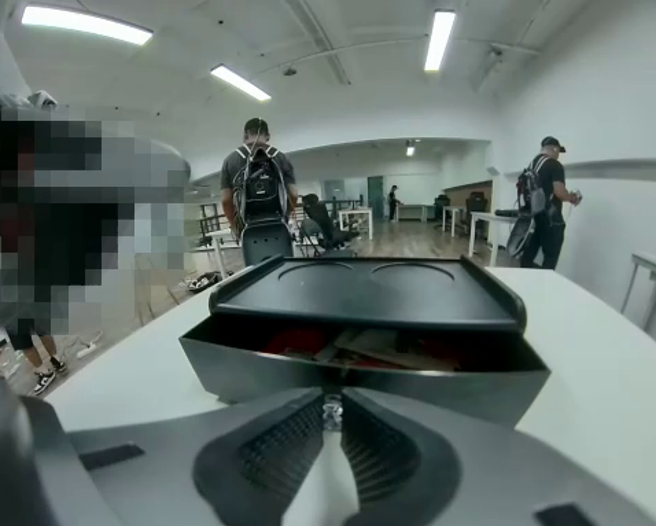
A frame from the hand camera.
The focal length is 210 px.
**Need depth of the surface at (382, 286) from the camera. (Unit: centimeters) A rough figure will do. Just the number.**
18

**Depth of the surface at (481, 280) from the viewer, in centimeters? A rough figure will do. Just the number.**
16

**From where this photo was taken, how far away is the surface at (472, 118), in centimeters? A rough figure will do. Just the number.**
300

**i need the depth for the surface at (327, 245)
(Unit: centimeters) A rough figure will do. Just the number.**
270

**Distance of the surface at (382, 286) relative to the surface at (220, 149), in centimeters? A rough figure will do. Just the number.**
573

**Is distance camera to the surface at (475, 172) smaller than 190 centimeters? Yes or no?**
No.

